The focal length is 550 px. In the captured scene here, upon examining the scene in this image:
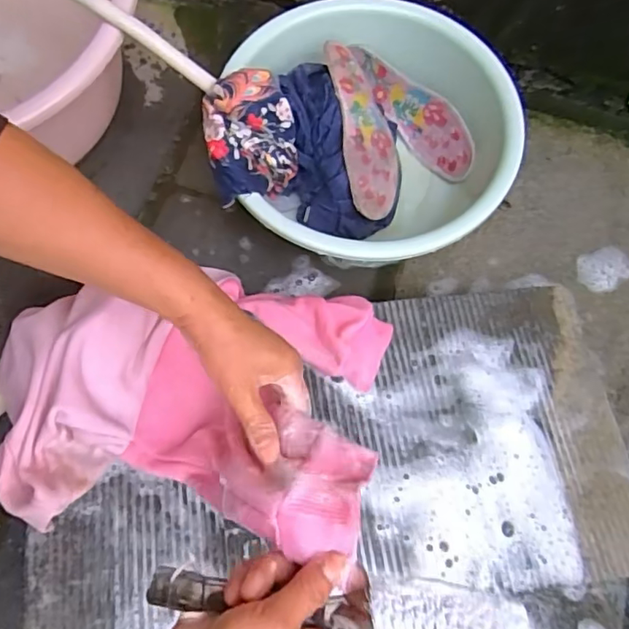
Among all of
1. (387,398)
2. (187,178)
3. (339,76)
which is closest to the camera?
(387,398)

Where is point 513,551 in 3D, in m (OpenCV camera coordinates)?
(0.189, 0.225, 0.573)

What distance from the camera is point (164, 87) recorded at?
2.537ft

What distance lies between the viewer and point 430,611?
13.26 inches

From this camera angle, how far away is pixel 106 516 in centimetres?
51.3

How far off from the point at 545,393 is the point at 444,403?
0.384ft

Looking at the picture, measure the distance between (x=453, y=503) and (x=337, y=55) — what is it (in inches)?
20.76

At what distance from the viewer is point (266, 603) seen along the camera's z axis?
1.106 feet

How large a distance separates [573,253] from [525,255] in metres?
0.06

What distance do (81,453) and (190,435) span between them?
0.331 feet

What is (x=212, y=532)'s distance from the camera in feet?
1.72

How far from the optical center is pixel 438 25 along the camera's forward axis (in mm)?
667

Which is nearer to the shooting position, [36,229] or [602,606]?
[36,229]

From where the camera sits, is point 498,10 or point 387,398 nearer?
point 387,398

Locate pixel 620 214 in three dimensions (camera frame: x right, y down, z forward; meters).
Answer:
(0.406, -0.136, 0.763)

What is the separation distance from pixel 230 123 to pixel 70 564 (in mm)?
460

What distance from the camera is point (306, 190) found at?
0.70 meters

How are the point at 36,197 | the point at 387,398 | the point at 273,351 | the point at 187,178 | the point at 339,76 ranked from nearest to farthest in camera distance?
the point at 36,197, the point at 273,351, the point at 387,398, the point at 339,76, the point at 187,178

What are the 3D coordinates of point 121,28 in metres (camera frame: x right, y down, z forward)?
(-0.204, -0.302, 0.547)

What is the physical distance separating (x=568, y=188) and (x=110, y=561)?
2.333ft

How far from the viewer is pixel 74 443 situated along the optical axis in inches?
20.24

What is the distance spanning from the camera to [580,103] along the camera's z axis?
81.3cm

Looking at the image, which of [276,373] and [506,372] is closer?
[276,373]
